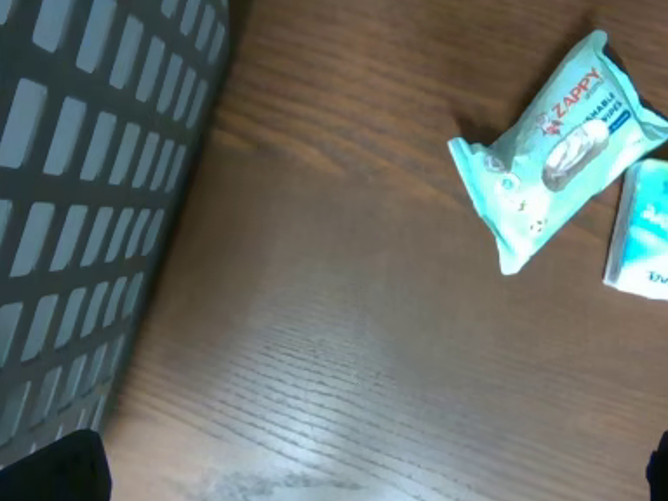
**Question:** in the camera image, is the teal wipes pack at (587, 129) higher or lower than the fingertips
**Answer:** higher

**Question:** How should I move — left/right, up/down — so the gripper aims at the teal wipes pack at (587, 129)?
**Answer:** 11.2 centimetres to the right and 0.5 centimetres up

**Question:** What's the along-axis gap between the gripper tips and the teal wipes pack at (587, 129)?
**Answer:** about 22.7 centimetres

